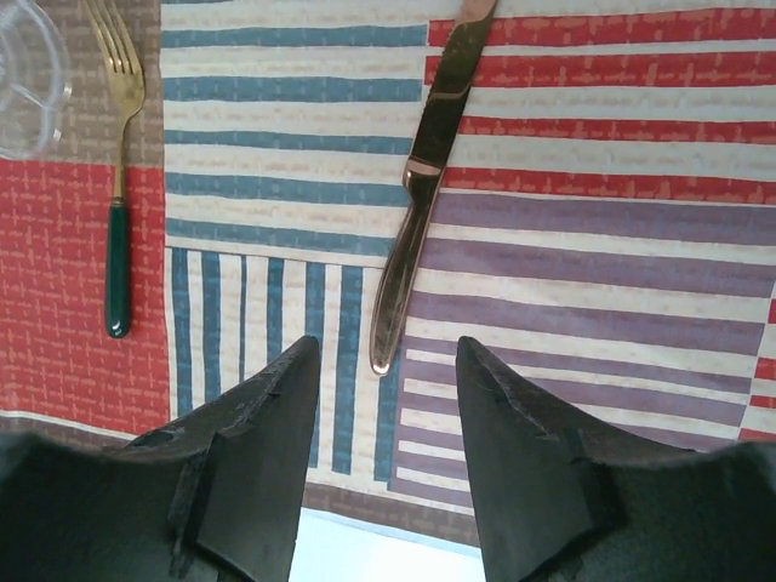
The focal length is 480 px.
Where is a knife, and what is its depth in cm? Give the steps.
Pixel: (451, 85)
Endpoints: (403, 177), (438, 187)
Apparent size = sqrt((438 - 403)^2 + (187 - 177)^2) = 36 px
Real size ≈ 1.8 cm
Distance from the camera = focal length * real size / apparent size = 480 * 1.8 / 36 = 24.0 cm
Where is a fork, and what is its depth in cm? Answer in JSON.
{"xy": [119, 55], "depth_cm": 26.7}
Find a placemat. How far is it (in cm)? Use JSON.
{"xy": [602, 243], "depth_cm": 22.4}
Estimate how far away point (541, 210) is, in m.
0.228
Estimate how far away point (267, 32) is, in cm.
24.4
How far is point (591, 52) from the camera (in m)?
0.210
